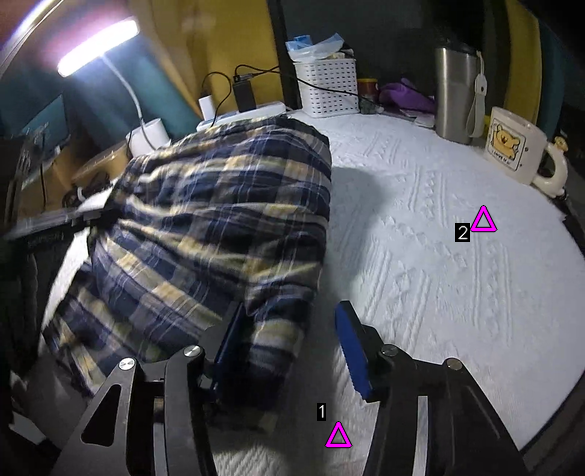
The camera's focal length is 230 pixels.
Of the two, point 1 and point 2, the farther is point 2.
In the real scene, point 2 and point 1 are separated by 20.8 cm, point to point.
